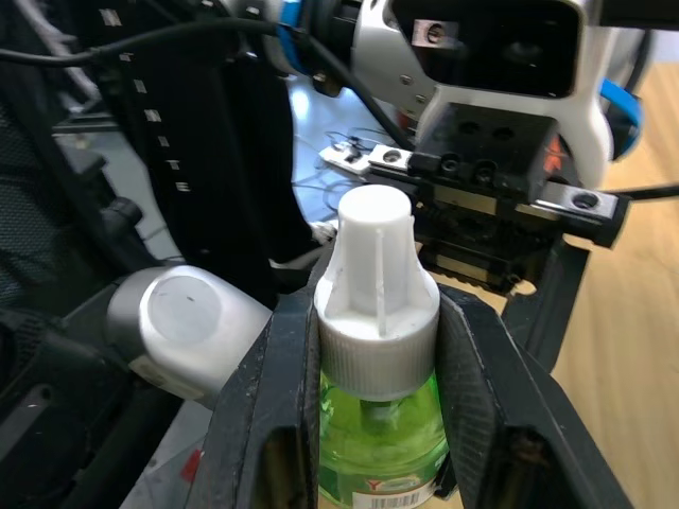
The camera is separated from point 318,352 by 8.4 centimeters.
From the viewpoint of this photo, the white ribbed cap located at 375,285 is 7.9 centimeters away.
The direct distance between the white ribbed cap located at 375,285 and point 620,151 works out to 14.0 centimeters.
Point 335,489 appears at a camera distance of 10.1 centimeters.
